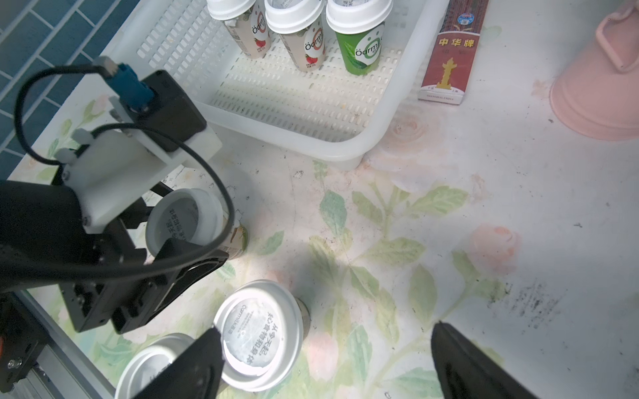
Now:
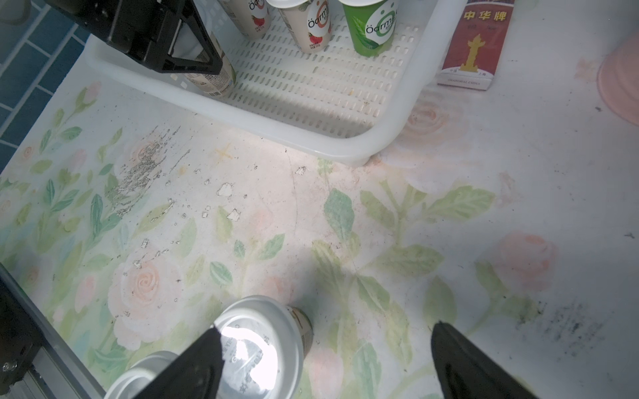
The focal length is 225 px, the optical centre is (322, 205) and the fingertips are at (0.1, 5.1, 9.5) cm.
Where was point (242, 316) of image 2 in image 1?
[249, 296]
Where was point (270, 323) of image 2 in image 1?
[275, 301]
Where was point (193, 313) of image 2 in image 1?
[198, 306]
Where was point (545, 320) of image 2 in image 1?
[512, 298]
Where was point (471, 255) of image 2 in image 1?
[448, 245]
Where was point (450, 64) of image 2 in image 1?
[428, 82]
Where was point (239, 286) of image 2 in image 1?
[241, 279]
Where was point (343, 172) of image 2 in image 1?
[337, 175]
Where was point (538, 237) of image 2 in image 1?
[505, 229]
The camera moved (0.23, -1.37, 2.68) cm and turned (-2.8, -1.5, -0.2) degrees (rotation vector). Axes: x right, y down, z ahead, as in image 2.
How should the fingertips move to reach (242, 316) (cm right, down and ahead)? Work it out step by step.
In image 1: (249, 296)
Lens distortion: small
With the camera's turn undone = (249, 296) rotated by (2.8, 1.5, 0.2) degrees = (256, 283)
Disparity in y = 283 - 316 = -33 px
Pixels from centre = 283 - 205 = 78 px
Depth = (focal length · move down - pixels from centre · move ahead) / disparity = (225 · (-1.37) - 78 · 2.68) / (-33) = (-308.25 - 209.04) / (-33) = -517.29 / (-33) = 15.7 cm
Right of the camera ≈ -5.6 cm
Down from the camera ≈ 7.2 cm
From the fingertips = (right, down, depth) - fingertips = (-5.6, 7.2, 15.7) - (0.1, 5.1, 9.5) = (-5.7, 2.1, 6.2) cm
Is that point where the fingertips would close? no
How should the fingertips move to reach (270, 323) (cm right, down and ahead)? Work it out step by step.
In image 1: (275, 301)
Lens distortion: small
With the camera's turn undone = (275, 301) rotated by (2.8, 1.5, 0.2) degrees = (282, 288)
Disparity in y = 288 - 323 = -35 px
Pixels from centre = 288 - 205 = 83 px
Depth = (focal length · move down - pixels from centre · move ahead) / disparity = (225 · (-1.37) - 83 · 2.68) / (-35) = (-308.25 - 222.44) / (-35) = -530.69 / (-35) = 15.2 cm
Right of the camera ≈ -3.5 cm
Down from the camera ≈ 7.4 cm
From the fingertips = (right, down, depth) - fingertips = (-3.5, 7.4, 15.2) - (0.1, 5.1, 9.5) = (-3.6, 2.3, 5.7) cm
Is that point where the fingertips would close? no
